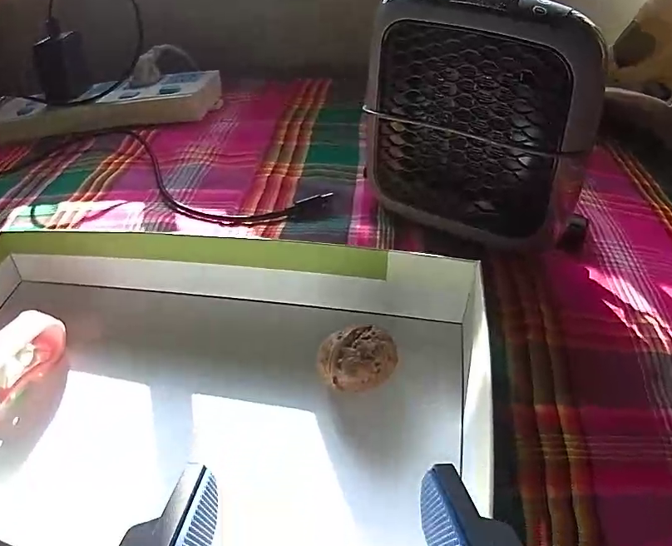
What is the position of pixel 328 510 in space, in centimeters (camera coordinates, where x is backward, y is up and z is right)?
(-15.5, -7.7, -0.2)

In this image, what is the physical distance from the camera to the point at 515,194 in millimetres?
236

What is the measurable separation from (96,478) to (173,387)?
0.162 feet

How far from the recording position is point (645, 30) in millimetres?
388

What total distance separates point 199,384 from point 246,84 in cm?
38.8

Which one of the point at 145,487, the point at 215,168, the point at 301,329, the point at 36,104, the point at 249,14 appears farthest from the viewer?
the point at 249,14

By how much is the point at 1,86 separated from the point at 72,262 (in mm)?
549

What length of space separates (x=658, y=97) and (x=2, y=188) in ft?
1.932

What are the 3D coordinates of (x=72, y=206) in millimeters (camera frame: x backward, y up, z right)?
(-311, 49, -175)

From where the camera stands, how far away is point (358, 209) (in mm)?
299

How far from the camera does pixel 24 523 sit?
0.143m

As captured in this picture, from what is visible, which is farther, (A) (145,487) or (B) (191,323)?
(B) (191,323)

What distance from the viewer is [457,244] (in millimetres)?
269

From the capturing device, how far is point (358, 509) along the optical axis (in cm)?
15.5

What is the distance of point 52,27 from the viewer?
1.341 feet

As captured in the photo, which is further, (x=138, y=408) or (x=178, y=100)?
(x=178, y=100)

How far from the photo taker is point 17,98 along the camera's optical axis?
476 mm
